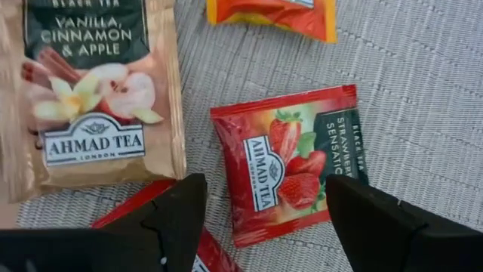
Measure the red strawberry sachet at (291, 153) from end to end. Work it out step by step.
Physical size: about 6.4 cm
Edges: (282, 96), (304, 227)
Size in pixels = sqrt((304 - 282)^2 + (227 - 96)^2) = 133 px
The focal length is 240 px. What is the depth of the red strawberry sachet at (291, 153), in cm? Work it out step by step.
Depth = focal length * physical size / size in pixels = 240 * 6.4 / 133 = 11.5 cm
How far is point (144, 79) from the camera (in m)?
0.100
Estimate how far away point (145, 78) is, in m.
0.100
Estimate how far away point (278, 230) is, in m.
0.115
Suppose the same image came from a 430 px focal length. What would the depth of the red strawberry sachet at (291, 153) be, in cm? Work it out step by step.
Depth = focal length * physical size / size in pixels = 430 * 6.4 / 133 = 20.7 cm
